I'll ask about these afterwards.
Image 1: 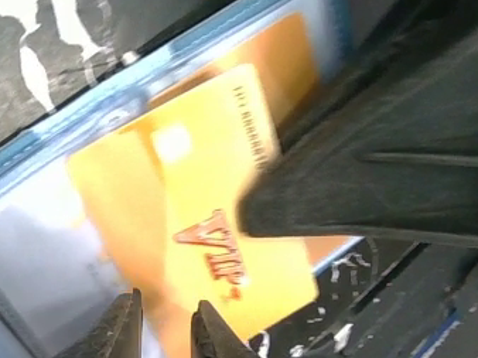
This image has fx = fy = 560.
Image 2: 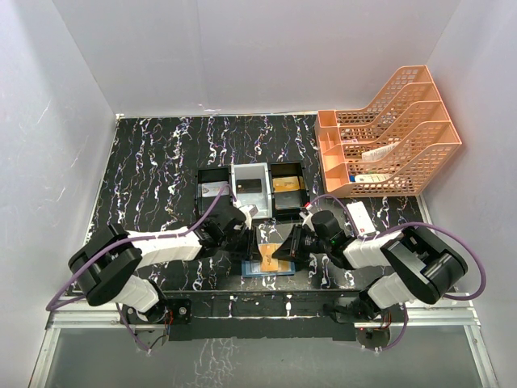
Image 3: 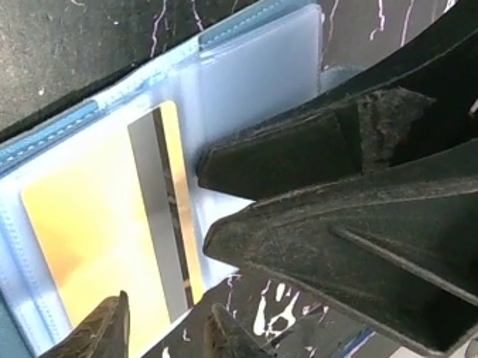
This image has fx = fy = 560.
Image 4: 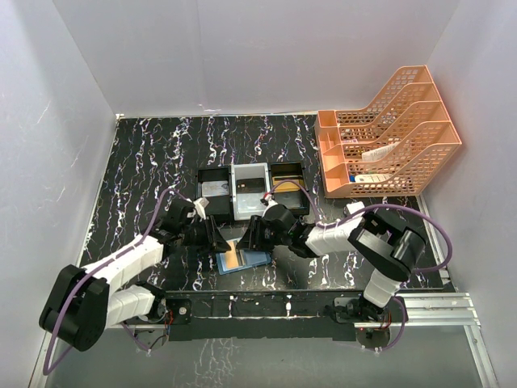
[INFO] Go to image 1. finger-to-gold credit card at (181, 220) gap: 2.4 centimeters
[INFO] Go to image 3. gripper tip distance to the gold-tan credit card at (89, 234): 3.2 centimeters
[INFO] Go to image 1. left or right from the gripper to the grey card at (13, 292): left
